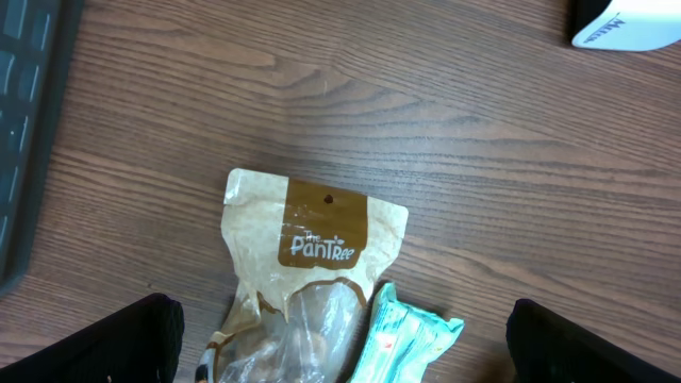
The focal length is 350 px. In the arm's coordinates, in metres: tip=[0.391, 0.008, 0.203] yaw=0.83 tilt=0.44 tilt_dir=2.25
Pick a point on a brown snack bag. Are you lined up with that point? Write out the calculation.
Brown snack bag: pixel (313, 234)
Where the gripper would land: (324, 234)
Gap right in the picture ≈ -0.008 m
Gap up in the picture ≈ 0.000 m
Picture right, in the arm's axes = (cos(yaw), sin(yaw)) = (cos(0.83), sin(0.83)) = (0.675, 0.738)
Picture up, in the arm's axes = (-sin(yaw), cos(yaw)) = (-0.738, 0.675)
Move = gap right × picture right + gap up × picture up = -0.008 × (0.675, 0.738) + 0.000 × (-0.738, 0.675) = (-0.005, -0.006) m
New position = tip + move = (0.391, 0.008) + (-0.005, -0.006) = (0.386, 0.002) m
Distance to move = √((-0.005)² + (-0.006)²) = 0.008 m
Lined up (within 0.02 m)? 0.008 < 0.02, so yes
